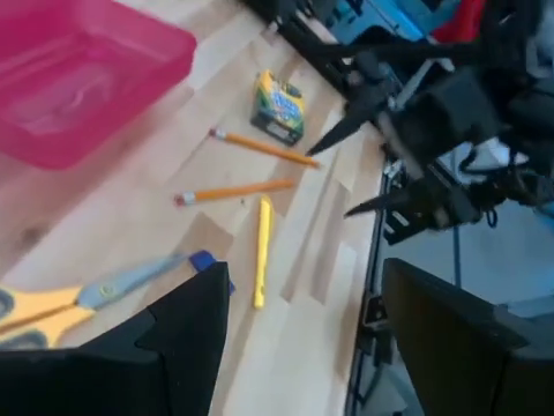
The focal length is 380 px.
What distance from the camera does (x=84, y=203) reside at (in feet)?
1.02

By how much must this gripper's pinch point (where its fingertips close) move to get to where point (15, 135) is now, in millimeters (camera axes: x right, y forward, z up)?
(-178, 128, 67)

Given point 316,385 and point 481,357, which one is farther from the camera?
point 316,385

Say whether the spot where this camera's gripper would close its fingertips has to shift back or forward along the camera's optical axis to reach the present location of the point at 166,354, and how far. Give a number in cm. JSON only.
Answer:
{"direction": "back", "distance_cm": 5.0}

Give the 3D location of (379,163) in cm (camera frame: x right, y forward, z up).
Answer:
(18.8, 69.4, 8.2)

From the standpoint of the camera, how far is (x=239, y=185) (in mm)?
438

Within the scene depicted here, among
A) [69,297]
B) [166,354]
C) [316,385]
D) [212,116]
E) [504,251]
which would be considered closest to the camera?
[166,354]

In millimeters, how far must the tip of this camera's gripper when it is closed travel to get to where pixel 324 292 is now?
345

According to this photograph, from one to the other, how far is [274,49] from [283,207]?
12.99 inches

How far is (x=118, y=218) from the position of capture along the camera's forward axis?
32.4 centimetres

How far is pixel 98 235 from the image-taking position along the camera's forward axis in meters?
0.31

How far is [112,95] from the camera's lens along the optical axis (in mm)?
379

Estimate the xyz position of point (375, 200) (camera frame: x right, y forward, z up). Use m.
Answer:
(0.093, 0.354, 0.007)

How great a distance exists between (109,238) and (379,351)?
12.82 inches

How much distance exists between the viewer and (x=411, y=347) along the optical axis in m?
0.09

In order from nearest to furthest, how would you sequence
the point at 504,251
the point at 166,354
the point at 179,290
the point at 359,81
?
the point at 166,354, the point at 179,290, the point at 359,81, the point at 504,251

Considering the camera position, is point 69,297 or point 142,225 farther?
point 142,225

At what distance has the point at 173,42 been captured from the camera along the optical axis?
1.296 ft

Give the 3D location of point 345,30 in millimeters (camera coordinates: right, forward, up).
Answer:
(605, 3309, 1564)

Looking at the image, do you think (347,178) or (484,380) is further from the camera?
(347,178)

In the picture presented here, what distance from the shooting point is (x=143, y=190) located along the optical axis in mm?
355

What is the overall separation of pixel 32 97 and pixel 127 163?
0.10 metres

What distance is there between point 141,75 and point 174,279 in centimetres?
23.5

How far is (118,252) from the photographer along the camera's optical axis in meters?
0.31

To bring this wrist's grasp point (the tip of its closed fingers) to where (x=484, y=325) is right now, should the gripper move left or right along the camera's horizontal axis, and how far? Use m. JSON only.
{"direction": "right", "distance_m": 0.028}

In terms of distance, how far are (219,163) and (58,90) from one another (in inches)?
6.87

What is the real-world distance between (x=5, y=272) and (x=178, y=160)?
0.19 metres
